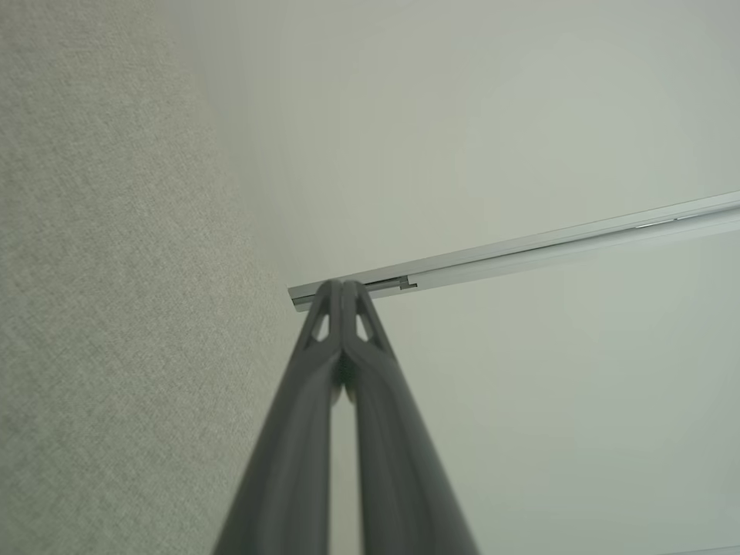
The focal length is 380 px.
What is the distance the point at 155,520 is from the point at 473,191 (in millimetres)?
634

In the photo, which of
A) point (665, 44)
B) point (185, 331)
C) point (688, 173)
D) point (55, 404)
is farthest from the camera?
point (688, 173)

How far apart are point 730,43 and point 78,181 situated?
0.84 m

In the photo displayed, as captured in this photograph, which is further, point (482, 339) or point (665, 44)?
point (482, 339)

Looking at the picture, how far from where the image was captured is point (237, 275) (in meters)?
0.32

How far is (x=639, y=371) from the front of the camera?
2.687ft

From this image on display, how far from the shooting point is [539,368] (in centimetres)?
83.1

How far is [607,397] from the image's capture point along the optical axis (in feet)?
2.80

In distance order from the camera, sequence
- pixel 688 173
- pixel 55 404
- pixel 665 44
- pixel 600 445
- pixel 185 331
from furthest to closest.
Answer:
pixel 600 445 → pixel 688 173 → pixel 665 44 → pixel 185 331 → pixel 55 404

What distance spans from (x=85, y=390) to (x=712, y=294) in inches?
38.21

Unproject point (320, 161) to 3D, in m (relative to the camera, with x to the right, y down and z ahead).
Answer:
(-0.088, -0.208, 0.664)

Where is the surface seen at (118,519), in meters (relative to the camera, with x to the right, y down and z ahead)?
(-0.115, 0.112, 0.166)

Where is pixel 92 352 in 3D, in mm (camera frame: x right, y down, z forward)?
(-131, 36, 171)

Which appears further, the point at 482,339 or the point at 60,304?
the point at 482,339

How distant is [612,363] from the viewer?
814 mm

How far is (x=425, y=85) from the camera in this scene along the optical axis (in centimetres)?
60.2

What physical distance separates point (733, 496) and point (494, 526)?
1.886 ft

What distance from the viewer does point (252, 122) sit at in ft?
2.10

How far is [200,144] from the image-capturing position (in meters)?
0.31

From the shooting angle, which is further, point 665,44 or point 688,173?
point 688,173

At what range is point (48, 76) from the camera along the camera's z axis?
0.573 feet

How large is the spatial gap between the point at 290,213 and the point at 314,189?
0.07 m

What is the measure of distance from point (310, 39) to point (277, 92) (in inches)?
3.84
